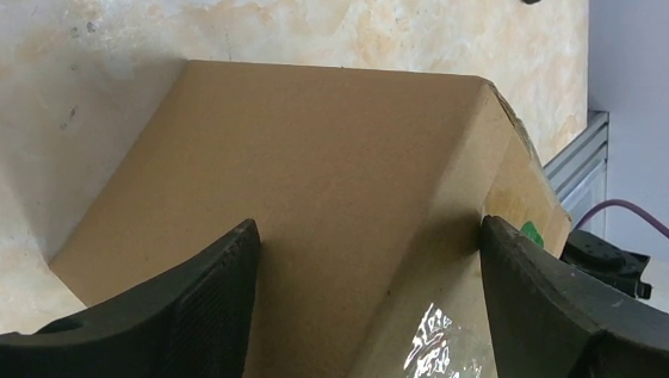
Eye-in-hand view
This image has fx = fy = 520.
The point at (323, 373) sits 12.1 cm from the camera.
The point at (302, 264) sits 14.2 cm from the camera.
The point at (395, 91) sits 15.5 cm from the camera.
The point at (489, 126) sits 14.0 cm from the camera.
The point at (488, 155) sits 14.2 cm from the camera.
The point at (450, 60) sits 42.2 cm from the camera.
